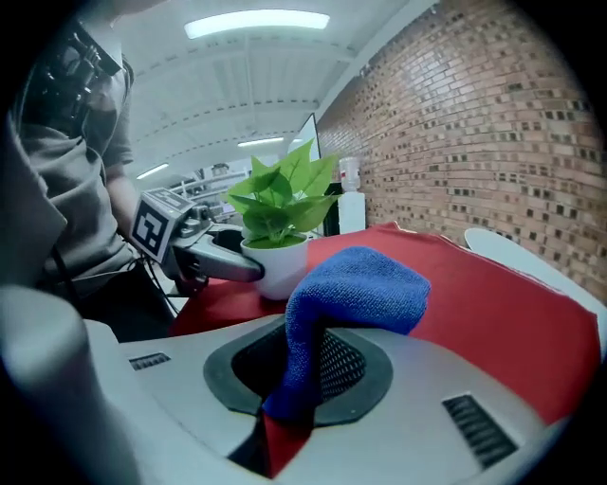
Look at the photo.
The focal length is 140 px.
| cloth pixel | (351, 304) |
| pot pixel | (280, 267) |
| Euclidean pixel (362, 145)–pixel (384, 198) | 88cm |
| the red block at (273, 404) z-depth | not in frame |
